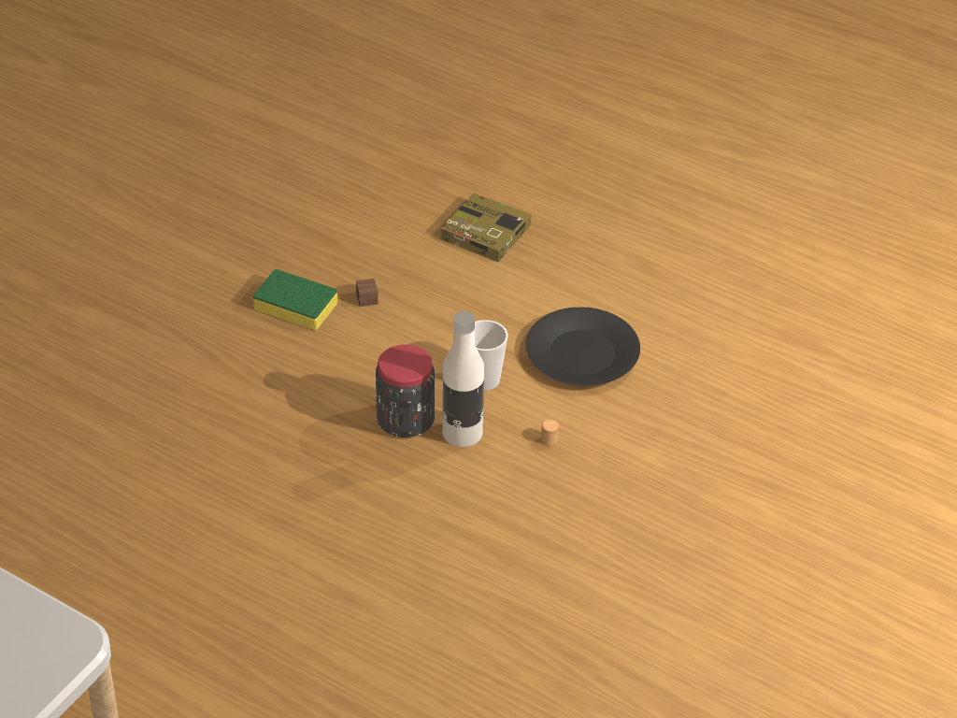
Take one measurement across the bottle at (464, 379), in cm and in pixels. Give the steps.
Physical span ≈ 5.8 cm
Opposite edges: (443, 379), (483, 379)
Span in the image = 483 − 443 = 40 px
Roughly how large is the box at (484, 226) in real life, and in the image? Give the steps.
Physical span ≈ 11.7 cm
Opposite edges: (453, 214), (518, 239)
Span in the image = √((518 − 453)² + (239 − 214)²) = 70 px
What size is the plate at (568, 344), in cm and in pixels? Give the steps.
Physical span ≈ 17.5 cm
Opposite edges: (527, 341), (639, 351)
Span in the image = √((639 − 527)² + (351 − 341)²) = 112 px
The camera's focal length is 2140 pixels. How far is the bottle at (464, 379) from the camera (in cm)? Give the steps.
Distance = focal length × physical span ÷ span in the image = 2140 × 5.8 ÷ 40 = 310.3 cm
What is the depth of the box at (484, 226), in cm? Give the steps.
Distance = focal length × physical span ÷ span in the image = 2140 × 11.7 ÷ 70 = 357.7 cm
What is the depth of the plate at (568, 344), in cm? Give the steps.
Distance = focal length × physical span ÷ span in the image = 2140 × 17.5 ÷ 112 = 334.4 cm
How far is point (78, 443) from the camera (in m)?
3.18
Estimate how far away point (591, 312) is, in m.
3.38
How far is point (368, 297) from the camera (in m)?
3.39
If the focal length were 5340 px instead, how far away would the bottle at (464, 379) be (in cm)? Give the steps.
Distance = focal length × physical span ÷ span in the image = 5340 × 5.8 ÷ 40 = 774.3 cm
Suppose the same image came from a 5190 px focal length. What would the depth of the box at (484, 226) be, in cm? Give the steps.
Distance = focal length × physical span ÷ span in the image = 5190 × 11.7 ÷ 70 = 867.5 cm
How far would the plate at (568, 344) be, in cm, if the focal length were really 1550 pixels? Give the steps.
Distance = focal length × physical span ÷ span in the image = 1550 × 17.5 ÷ 112 = 242.2 cm
